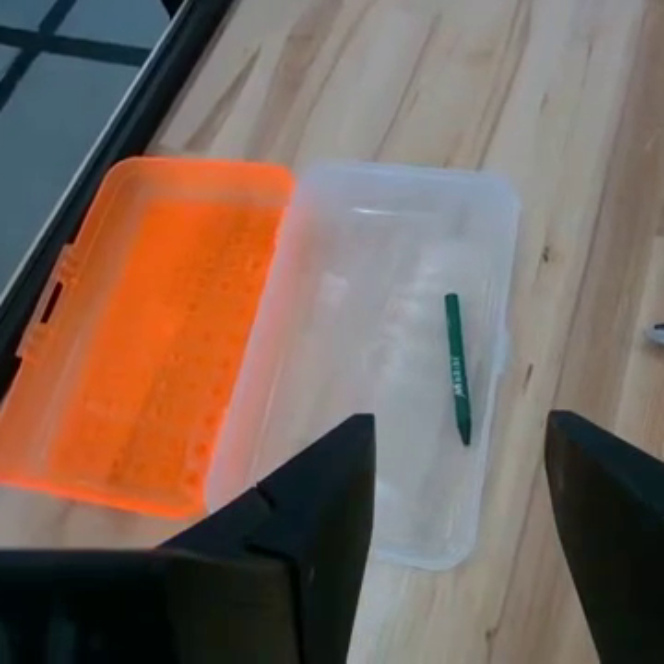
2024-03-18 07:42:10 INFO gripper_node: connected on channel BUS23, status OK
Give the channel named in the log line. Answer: BUS23
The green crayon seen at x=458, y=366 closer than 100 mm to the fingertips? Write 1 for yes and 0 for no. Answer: 0
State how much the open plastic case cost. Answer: Can't tell from the photo.
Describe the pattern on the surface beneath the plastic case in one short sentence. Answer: It has a light wood grain with darker brown streaks and a few small knots.
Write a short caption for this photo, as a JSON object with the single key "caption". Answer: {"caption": "A green crayon lies in the clear half of an open plastic case with an orange lid"}
